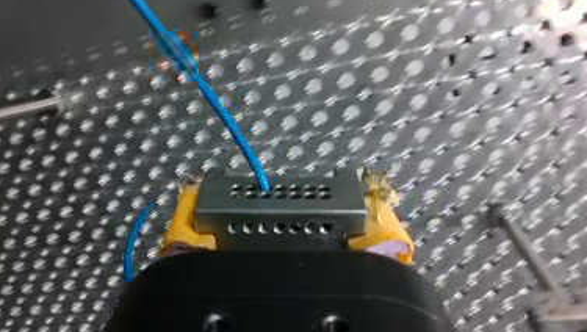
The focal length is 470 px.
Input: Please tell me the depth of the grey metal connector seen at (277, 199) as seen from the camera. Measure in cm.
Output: The depth is 12.0 centimetres.
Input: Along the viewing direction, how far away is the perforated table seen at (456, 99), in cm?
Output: About 28.0 centimetres.
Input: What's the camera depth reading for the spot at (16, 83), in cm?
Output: 32.3 centimetres or so.
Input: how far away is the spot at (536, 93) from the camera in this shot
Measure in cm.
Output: The depth is 27.2 centimetres.
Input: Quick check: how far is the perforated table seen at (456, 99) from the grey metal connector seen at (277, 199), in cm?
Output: Roughly 19.4 centimetres in a straight line.
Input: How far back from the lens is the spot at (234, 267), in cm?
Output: Roughly 8.2 centimetres.
